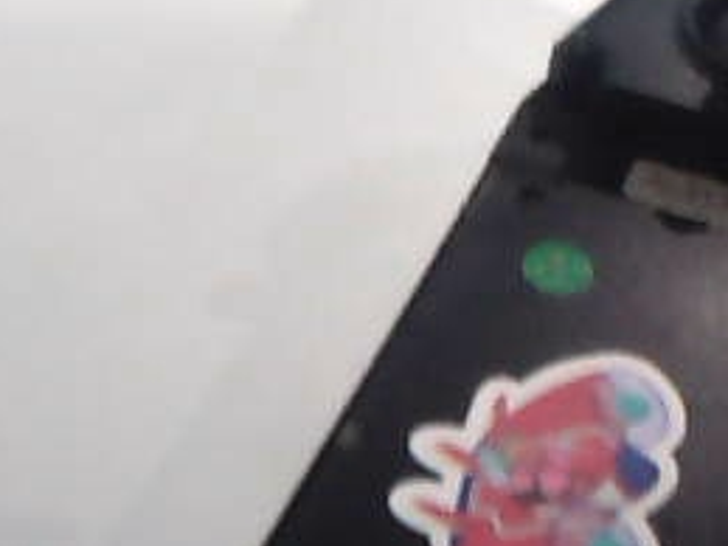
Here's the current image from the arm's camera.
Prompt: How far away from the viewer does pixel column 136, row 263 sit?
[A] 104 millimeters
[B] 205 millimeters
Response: B

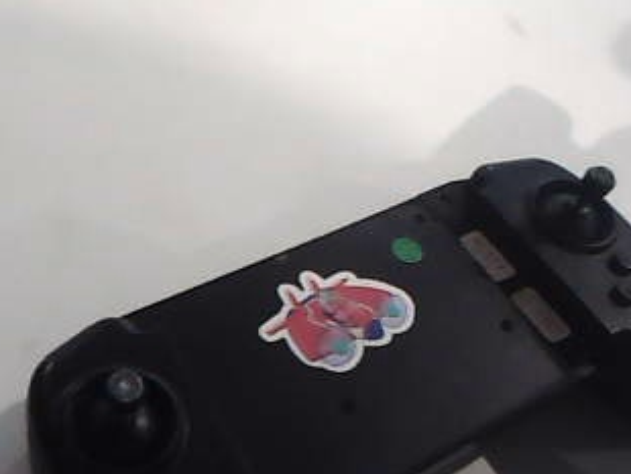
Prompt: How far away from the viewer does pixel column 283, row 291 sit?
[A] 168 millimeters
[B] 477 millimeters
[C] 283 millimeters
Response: C

